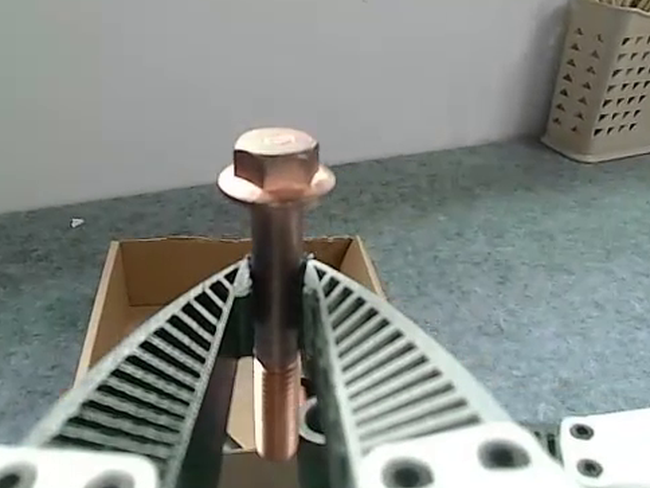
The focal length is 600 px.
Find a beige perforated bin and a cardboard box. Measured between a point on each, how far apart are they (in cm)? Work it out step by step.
Beige perforated bin: pixel (631, 62), depth ~ 59.7 cm
Cardboard box: pixel (148, 272), depth ~ 37.6 cm
Offset in the image plane ~ 45.7 cm
Depth offset = 59.7 - 37.6 = 22.1 cm
Straight-line distance = sqrt(offset in the image plane**2 + depth offset**2) = sqrt(45.7**2 + 22.1**2) = 50.8 cm
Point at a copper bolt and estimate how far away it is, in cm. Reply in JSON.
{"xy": [275, 176], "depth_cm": 11.0}
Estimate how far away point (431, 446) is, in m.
0.08
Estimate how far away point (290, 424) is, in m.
0.13
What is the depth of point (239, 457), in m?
0.24
